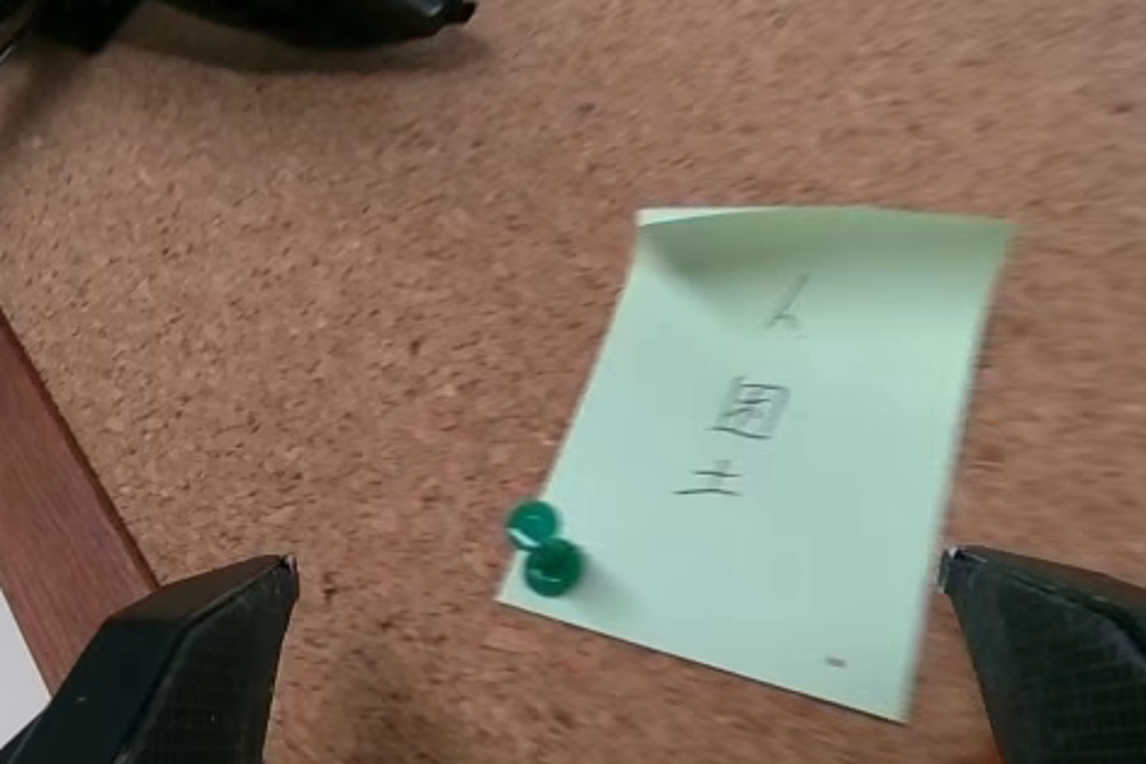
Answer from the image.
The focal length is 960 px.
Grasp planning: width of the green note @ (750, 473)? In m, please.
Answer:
Just about 0.051 meters.
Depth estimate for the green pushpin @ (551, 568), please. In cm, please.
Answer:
I'd estimate 12.2 centimeters.
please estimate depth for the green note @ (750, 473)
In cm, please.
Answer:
13.0 centimeters, roughly.
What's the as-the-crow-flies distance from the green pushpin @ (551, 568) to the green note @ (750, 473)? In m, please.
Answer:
Just about 0.031 meters.
